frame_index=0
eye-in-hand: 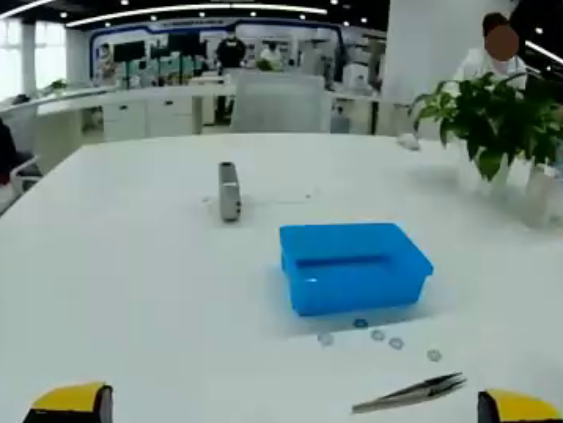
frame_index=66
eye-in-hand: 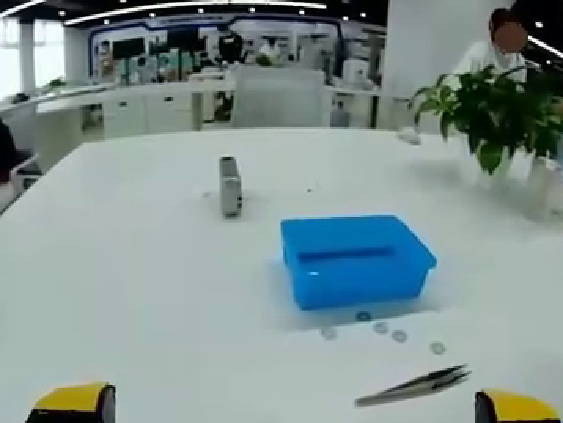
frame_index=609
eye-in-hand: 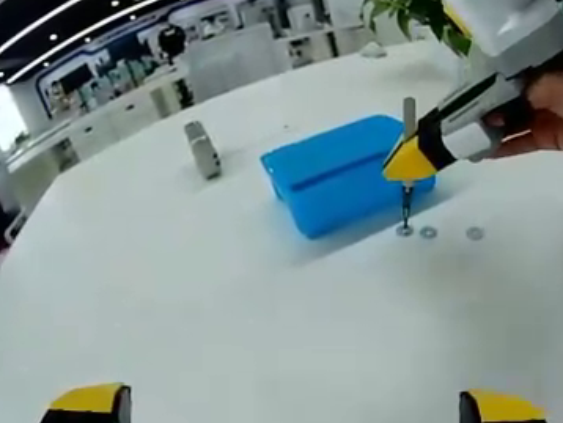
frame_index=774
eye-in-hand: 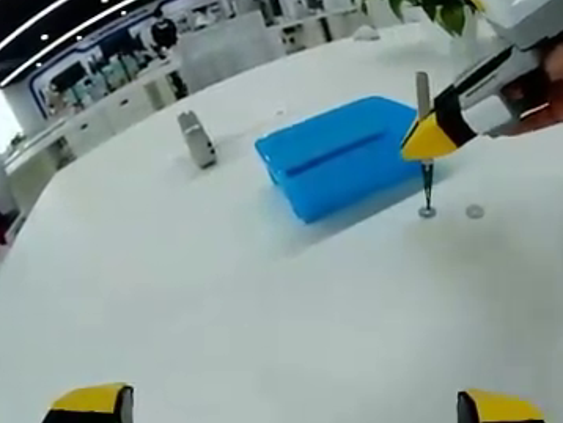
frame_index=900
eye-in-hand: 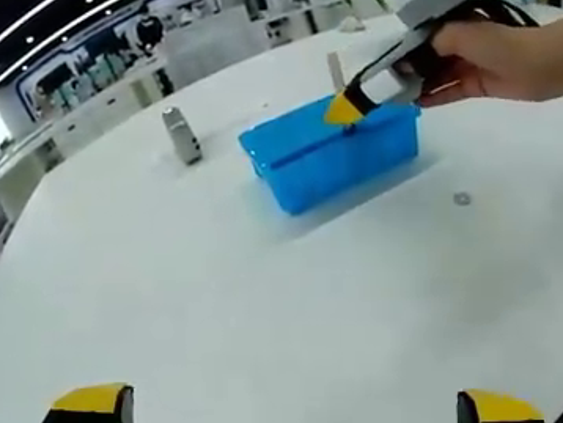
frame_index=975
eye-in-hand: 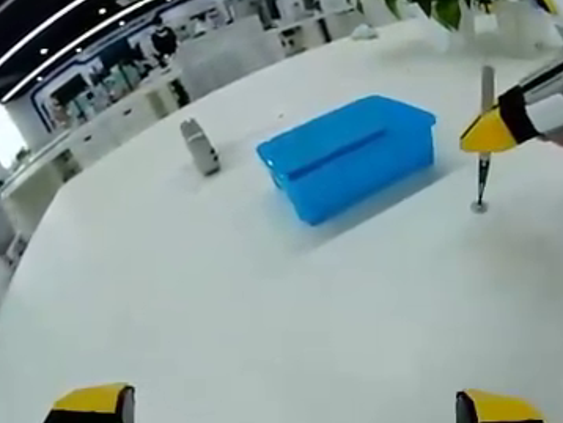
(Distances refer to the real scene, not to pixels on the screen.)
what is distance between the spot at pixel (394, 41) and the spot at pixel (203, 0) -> Estimated: 4665 mm.
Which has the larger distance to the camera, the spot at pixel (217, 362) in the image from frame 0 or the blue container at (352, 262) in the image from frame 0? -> Farther: the blue container at (352, 262) in the image from frame 0
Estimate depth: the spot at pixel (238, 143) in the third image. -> Roughly 594 mm.
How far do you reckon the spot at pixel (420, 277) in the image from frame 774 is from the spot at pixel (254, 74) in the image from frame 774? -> roughly 892 mm
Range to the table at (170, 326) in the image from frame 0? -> The depth is 330 mm.
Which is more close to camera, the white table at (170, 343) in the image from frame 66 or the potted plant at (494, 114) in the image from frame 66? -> The white table, I think.
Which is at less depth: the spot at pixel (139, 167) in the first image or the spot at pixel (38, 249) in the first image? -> The spot at pixel (38, 249) in the first image, it seems.
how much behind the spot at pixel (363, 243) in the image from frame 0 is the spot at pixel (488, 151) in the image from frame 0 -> 183 mm.
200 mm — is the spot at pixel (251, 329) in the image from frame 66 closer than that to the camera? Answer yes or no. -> no
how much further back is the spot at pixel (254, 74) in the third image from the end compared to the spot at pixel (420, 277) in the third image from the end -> Roughly 735 mm farther from the camera.
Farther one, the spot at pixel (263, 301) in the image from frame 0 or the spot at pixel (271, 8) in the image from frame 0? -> The spot at pixel (271, 8) in the image from frame 0 lies farther out.
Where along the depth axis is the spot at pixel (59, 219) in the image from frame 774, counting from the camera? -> Estimated at 582 mm.
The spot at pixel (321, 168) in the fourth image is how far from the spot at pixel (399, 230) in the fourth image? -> Somewhere around 140 mm.
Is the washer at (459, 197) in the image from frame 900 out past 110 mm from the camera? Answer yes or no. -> yes
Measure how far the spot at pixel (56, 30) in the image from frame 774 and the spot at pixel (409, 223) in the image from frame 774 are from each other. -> Around 5682 mm.
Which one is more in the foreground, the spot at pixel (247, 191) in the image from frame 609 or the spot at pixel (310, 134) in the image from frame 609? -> The spot at pixel (247, 191) in the image from frame 609.
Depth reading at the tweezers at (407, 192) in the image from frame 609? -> Roughly 266 mm.
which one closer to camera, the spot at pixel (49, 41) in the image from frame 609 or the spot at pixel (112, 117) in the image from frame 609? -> Closer: the spot at pixel (112, 117) in the image from frame 609
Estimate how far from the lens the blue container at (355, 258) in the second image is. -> That's 444 mm.
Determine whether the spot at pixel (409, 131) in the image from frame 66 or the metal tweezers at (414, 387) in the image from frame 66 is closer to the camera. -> Closer: the metal tweezers at (414, 387) in the image from frame 66
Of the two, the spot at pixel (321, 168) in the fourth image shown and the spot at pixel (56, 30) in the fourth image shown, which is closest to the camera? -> The spot at pixel (321, 168) in the fourth image shown is in front.
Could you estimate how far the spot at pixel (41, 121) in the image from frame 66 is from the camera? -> Roughly 2345 mm from the viewpoint.
